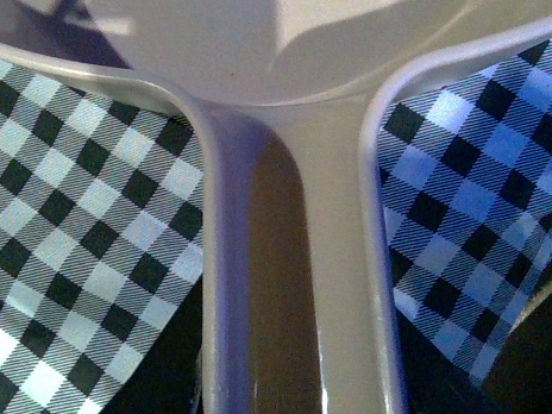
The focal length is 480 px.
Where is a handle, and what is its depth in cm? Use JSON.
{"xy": [338, 364], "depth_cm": 7.5}
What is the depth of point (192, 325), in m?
0.076
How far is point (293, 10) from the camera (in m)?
0.152
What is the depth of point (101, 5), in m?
0.157
